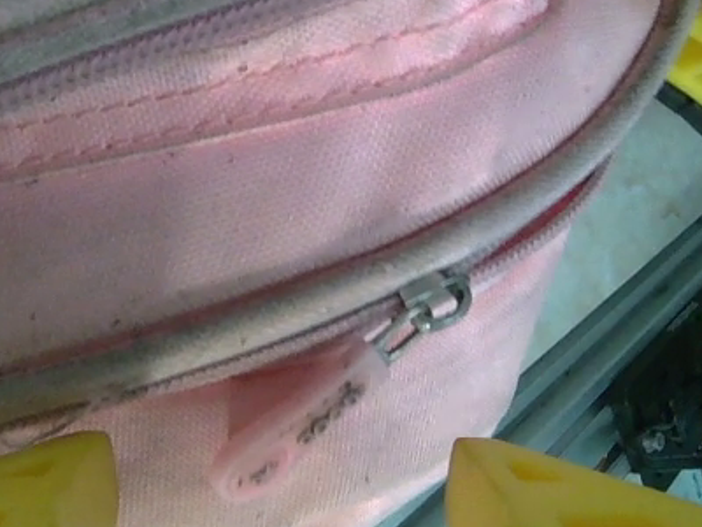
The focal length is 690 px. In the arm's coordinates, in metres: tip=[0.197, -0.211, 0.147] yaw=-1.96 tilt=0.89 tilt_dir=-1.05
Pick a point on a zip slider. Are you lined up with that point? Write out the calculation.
Zip slider: pixel (425, 310)
Where the gripper would land, going straight down: (247, 463)
Gap right in the image ≈ 0.017 m
Gap up in the image ≈ 0.022 m
Image right, in the arm's axes = (cos(yaw), sin(yaw)) = (cos(-1.96), sin(-1.96)) = (-0.379, -0.925)
Image up, in the arm's axes = (-sin(yaw), cos(yaw)) = (0.925, -0.379)
Move = gap right × image right + gap up × image up = 0.017 × (-0.379, -0.925) + 0.022 × (0.925, -0.379) = (0.014, -0.024) m
Goal = tip + move = (0.197, -0.211) + (0.014, -0.024) = (0.211, -0.235) m
Distance to move = √(0.014² + (-0.024)²) = 0.028 m
Lined up (within 0.02 m)? 0.028 ≥ 0.02, so no
